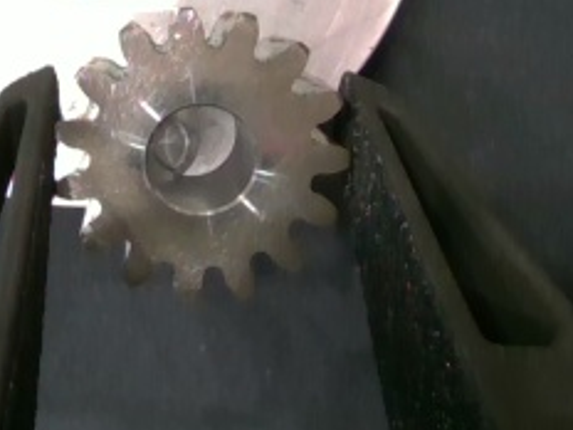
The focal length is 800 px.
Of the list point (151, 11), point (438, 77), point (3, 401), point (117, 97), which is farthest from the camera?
point (438, 77)

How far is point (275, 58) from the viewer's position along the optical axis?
11.3cm

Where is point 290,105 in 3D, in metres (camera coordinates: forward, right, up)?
(0.114, 0.000, 0.016)

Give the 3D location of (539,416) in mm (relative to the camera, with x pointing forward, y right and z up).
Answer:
(78, 21, -17)

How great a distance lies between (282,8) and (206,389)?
0.278ft

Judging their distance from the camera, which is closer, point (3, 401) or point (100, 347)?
point (3, 401)

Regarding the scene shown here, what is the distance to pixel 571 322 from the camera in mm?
87

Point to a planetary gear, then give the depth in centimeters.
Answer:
(203, 154), 11.5 centimeters

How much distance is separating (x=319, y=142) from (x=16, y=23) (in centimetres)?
7.1

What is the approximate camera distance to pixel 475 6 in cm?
17.1

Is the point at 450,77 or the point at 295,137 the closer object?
the point at 295,137

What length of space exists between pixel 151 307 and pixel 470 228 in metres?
0.09

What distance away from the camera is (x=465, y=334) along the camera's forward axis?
84mm

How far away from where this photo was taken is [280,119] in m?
0.11

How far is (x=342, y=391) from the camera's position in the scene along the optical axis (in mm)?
187

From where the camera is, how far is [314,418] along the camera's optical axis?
18.8cm

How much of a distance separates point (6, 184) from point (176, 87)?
2.8cm

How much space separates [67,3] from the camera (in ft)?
0.49
